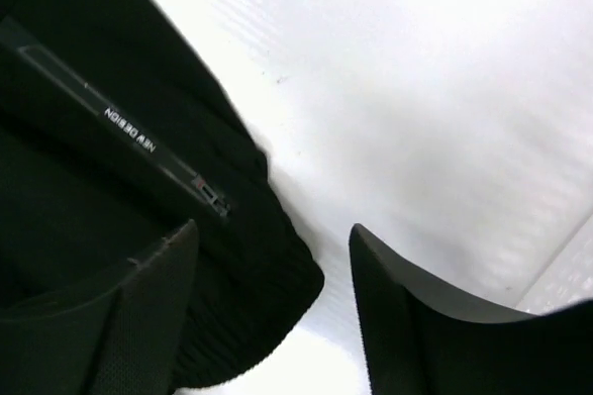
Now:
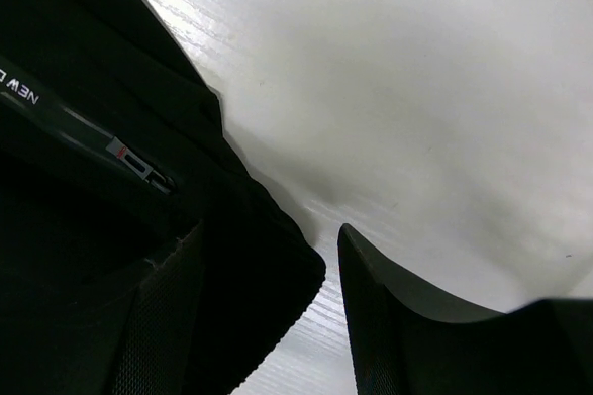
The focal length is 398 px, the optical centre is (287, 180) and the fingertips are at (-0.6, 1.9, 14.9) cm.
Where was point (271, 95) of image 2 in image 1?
[304, 161]
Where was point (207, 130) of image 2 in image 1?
[258, 175]
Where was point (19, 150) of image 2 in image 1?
[141, 183]
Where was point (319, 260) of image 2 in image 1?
[320, 272]
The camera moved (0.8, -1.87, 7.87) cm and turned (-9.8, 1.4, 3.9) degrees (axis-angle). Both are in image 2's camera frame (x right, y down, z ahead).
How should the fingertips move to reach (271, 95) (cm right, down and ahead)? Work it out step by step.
Same point in image 1: (304, 161)
Lens distortion: small
Without the rotation = (304, 161) rotated by (9.8, -1.4, -3.9) degrees = (291, 91)
Shift in x = 291 − 271 = 20 px
Pixels from centre = 291 − 287 = 4 px
Depth = (focal length × move right − pixels from centre × move ahead) / shift = (398 × 0.8 − 4 × 7.87) / 20 = (318.4 − 31.48) / 20 = 286.92 / 20 = 14.3 cm
Right of the camera = (x − centre x) × depth / focal length = (271 − 287) × 14.3 / 398 = -0.6 cm
Down from the camera = (y − centre y) × depth / focal length = (95 − 180) × 14.3 / 398 = -3.1 cm
Offset = (right, down, depth) − fingertips = (-0.6, -3.1, 14.3) − (-0.6, 1.9, 14.9) = (0.0, -5.0, -0.6) cm
Between the fingers? no
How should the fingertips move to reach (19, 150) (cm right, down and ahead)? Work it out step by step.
Same point in image 1: (141, 183)
Lens distortion: small
Without the rotation = (141, 183) rotated by (9.8, -1.4, -3.9) degrees = (126, 125)
Shift in x = 126 − 19 = 107 px
Pixels from centre = 126 − 287 = -161 px
Depth = (focal length × move right − pixels from centre × move ahead) / shift = (398 × 0.8 − (-161) × 7.87) / 107 = (318.4 − (-1267.07)) / 107 = 1585.47 / 107 = 14.8 cm
Right of the camera ≈ -10.1 cm
Down from the camera ≈ -1.2 cm
Offset = (right, down, depth) − fingertips = (-10.1, -1.2, 14.8) − (-0.6, 1.9, 14.9) = (-9.5, -3.1, -0.1) cm
Between the fingers? no
